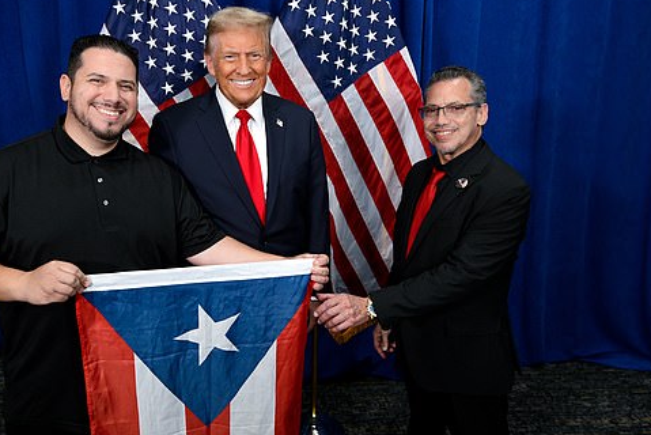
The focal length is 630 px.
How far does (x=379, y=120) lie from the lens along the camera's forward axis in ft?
9.88

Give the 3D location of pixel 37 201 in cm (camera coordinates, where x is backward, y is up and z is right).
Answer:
(-170, 4, -80)

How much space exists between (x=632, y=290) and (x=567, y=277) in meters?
0.37

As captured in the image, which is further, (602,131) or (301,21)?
(602,131)

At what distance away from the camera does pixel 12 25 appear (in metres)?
3.23

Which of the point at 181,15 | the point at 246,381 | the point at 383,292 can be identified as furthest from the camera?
the point at 181,15

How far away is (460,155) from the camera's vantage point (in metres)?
2.10

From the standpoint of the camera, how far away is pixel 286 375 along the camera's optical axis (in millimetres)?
1823

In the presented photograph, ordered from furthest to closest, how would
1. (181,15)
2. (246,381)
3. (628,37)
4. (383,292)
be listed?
(628,37), (181,15), (383,292), (246,381)

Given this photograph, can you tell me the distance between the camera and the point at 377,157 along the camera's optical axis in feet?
9.96

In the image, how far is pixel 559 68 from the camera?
345 centimetres

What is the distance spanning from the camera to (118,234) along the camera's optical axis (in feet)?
5.83

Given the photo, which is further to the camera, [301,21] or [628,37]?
[628,37]

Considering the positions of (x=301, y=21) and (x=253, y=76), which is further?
(x=301, y=21)

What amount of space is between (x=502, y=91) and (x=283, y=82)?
4.17 feet

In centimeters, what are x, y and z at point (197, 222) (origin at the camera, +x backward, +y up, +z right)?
(-200, -2, -41)

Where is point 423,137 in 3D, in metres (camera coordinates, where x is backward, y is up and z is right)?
(-3.07, 0.38, 0.47)

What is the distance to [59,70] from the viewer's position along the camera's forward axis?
3.25 meters

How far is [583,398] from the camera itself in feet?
11.1

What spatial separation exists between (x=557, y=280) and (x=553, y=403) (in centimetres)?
78

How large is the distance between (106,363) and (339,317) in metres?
0.78

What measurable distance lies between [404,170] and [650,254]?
5.40 feet

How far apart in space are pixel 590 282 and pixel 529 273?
0.40m
